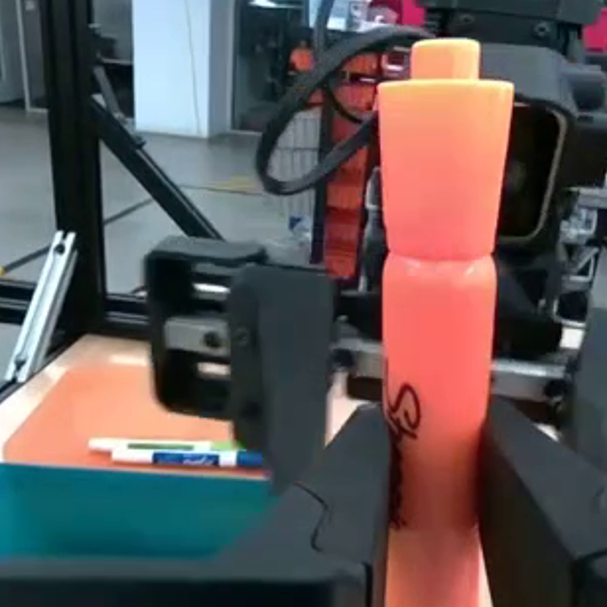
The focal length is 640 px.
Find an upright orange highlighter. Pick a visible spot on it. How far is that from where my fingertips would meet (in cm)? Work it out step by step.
Where the fingertips would meet: pixel (422, 426), depth ≈ 10.9 cm
Upright orange highlighter: pixel (434, 278), depth ≈ 8.5 cm
Ahead = object depth − fingertip depth = 8.5 − 10.9 = -2.4 cm
Right of the fingertips ≈ -0.1 cm
Down from the fingertips ≈ -2.4 cm
Total distance = √(ahead² + right² + down²) = √((-2.4)² + (-0.1)² + (-2.4)²) = 3.4 cm
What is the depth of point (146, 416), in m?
0.53
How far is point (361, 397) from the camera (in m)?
0.20
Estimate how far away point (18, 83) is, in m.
4.99
